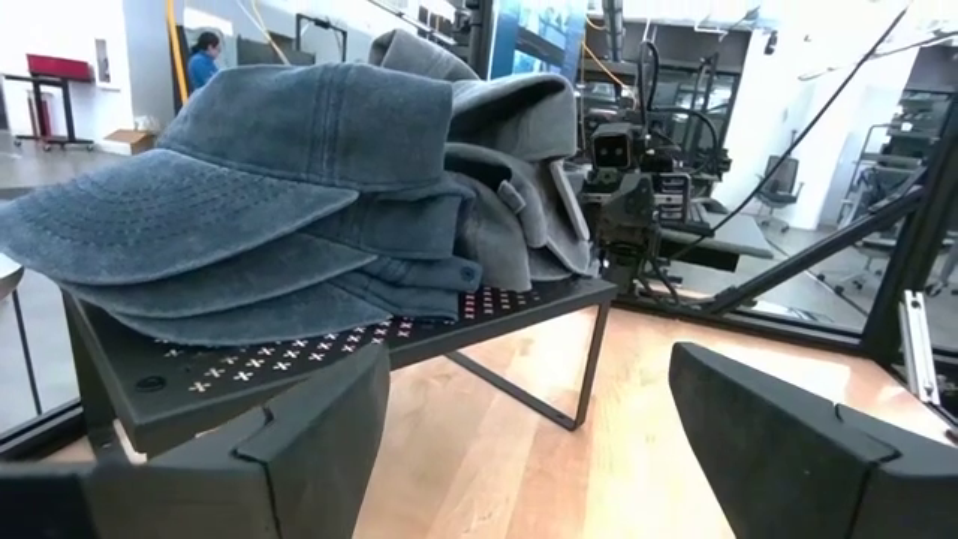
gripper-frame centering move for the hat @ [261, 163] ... left by 108 millimetres, up by 28 millimetres
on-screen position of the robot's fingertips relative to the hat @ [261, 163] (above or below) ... below
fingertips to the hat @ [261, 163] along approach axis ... 120 millimetres
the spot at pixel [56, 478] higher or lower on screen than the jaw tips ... lower
